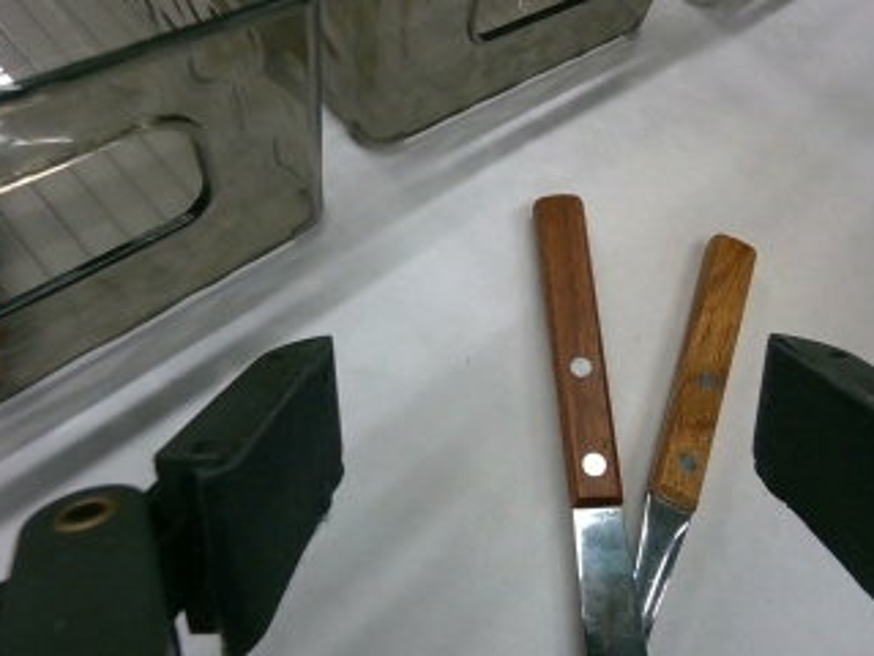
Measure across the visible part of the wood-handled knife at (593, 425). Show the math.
True size ~ 1.4 cm
Edge pixels: (560, 431), (612, 423)
Size in the image = sqrt((612 - 560)**2 + (431 - 423)**2) = 53 px
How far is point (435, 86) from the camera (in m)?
0.187
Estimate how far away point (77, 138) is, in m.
0.098
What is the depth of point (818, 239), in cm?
22.8
